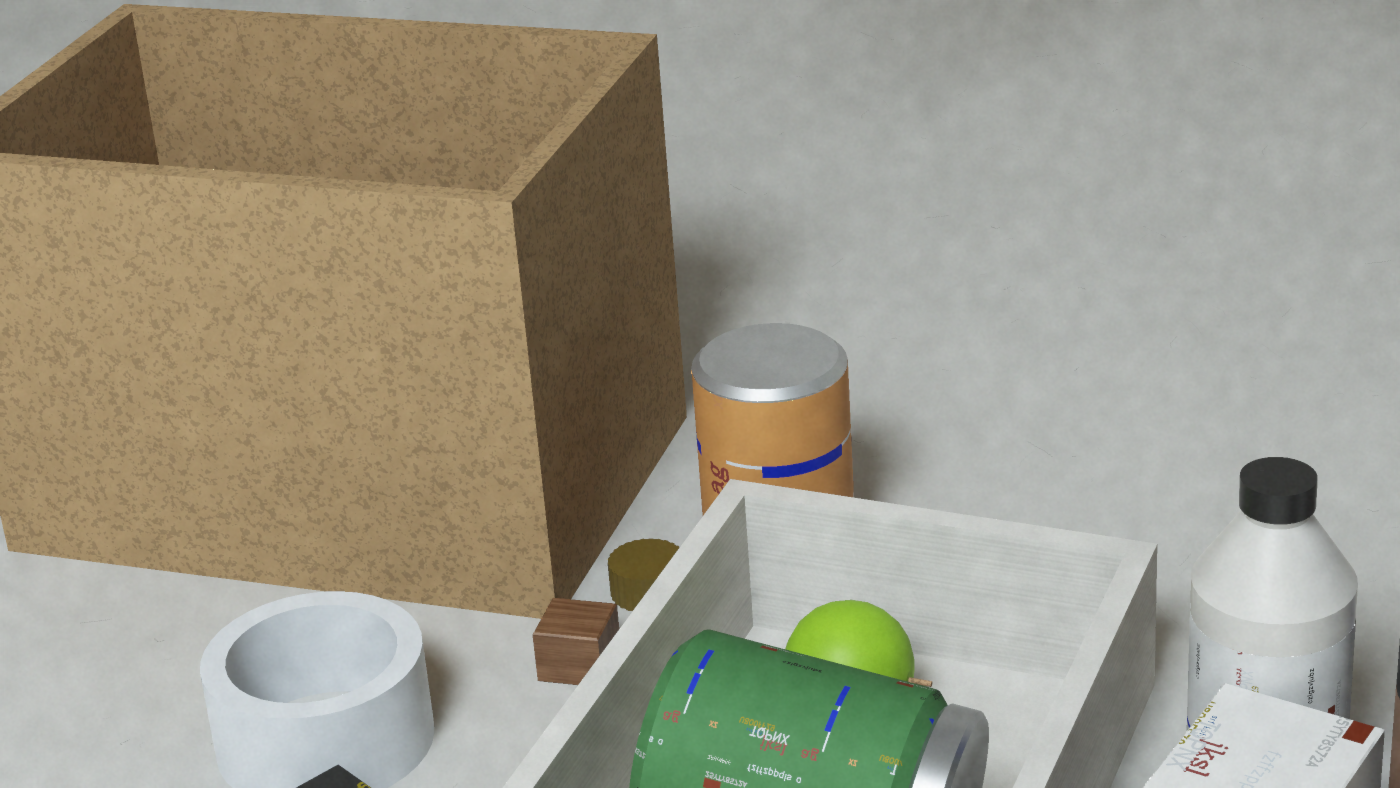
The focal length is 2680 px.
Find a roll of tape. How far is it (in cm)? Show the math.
Pixel: (313, 663)
Opposite edges: (207, 709), (427, 679)
Size in the image = √((427 − 207)² + (709 − 679)²) = 222 px
Real size ≈ 9.6 cm
Depth = focal length × real size / size in the image = 2680 × 9.6 / 222 = 115.9 cm
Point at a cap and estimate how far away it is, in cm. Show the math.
Pixel: (637, 569)
Opposite edges: (611, 596), (653, 539)
Size in the image = √((653 − 611)² + (596 − 539)²) = 71 px
Real size ≈ 3.6 cm
Depth = focal length × real size / size in the image = 2680 × 3.6 / 71 = 135.9 cm
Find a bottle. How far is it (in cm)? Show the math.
Pixel: (1273, 599)
Opposite edges: (1271, 696), (1277, 457)
Size in the image = √((1277 − 1271)² + (696 − 457)²) = 239 px
Real size ≈ 9.5 cm
Depth = focal length × real size / size in the image = 2680 × 9.5 / 239 = 106.5 cm
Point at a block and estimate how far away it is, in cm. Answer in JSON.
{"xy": [572, 638], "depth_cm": 121.7}
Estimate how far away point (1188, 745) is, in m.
1.03
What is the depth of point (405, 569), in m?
1.29
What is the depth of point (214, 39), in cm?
140.7
